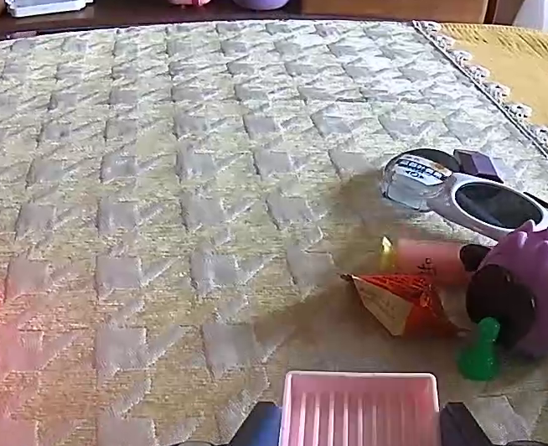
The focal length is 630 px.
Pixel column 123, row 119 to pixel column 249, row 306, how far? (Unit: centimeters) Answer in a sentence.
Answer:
Measured point to point, pixel column 123, row 119 and pixel column 249, row 306 are 18.8 centimeters apart.
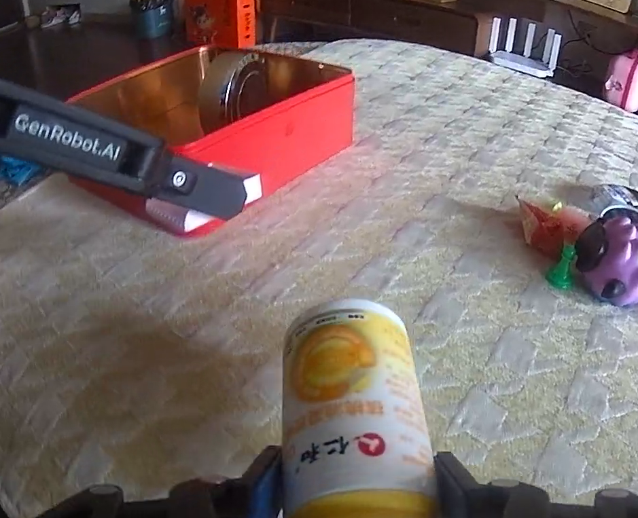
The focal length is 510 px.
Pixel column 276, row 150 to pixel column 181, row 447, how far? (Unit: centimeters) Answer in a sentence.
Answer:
Measured point to point, pixel column 276, row 150 and pixel column 181, row 447 are 21.0 centimeters apart.
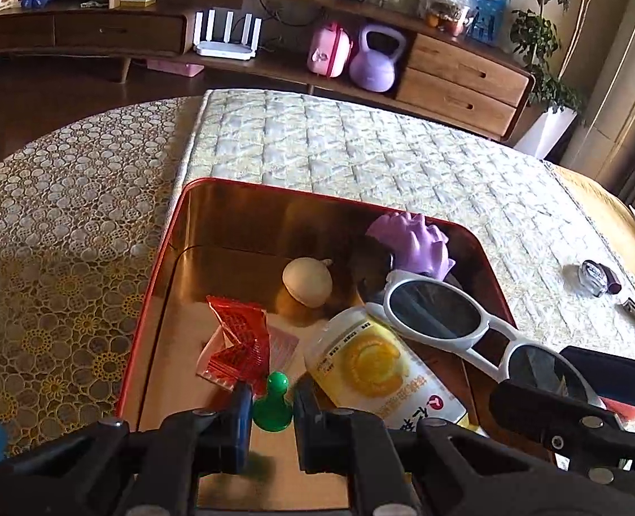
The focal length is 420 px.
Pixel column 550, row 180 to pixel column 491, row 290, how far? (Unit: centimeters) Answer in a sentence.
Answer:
Measured point to point, pixel column 550, row 180 and pixel column 491, row 290 are 42.6 centimeters apart.
